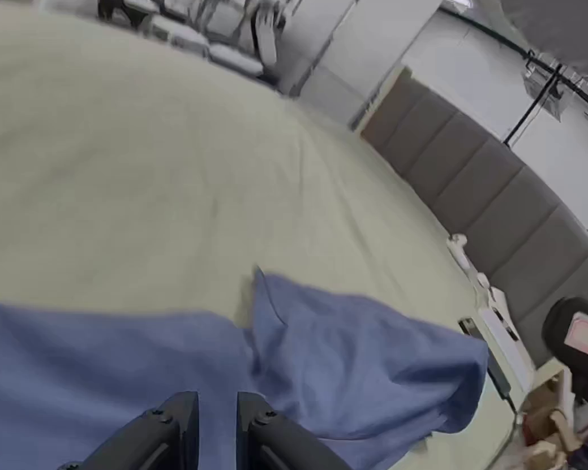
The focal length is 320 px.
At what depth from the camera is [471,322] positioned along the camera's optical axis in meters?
0.57

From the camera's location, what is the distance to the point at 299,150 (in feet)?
2.12

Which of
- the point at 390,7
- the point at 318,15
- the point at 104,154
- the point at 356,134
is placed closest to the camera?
the point at 104,154

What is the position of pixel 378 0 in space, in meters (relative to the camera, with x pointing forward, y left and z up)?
(2.742, -1.007, 2.389)

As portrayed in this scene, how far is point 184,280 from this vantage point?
22.5 cm

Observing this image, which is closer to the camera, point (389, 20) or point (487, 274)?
point (487, 274)

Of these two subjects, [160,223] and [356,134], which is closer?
[160,223]

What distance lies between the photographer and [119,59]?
493mm

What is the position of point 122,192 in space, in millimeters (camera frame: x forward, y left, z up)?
(247, 145, 39)

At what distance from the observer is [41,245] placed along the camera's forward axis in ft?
0.54

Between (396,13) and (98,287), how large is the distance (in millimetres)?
3445

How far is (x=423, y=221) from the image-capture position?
91.3cm

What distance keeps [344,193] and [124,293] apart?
499 mm

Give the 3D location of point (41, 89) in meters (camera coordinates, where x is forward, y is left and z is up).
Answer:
(0.278, 0.290, 0.187)

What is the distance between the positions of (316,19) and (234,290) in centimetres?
414.5

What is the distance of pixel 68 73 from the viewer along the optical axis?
1.135 feet

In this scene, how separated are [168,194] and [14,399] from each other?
22.5 cm

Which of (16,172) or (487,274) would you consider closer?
(16,172)

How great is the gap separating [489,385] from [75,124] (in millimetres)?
690

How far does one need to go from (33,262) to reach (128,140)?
0.660ft

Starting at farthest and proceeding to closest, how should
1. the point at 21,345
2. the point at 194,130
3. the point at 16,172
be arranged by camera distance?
the point at 194,130
the point at 16,172
the point at 21,345

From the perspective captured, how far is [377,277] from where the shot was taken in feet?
1.44

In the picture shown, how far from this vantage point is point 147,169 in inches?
11.51
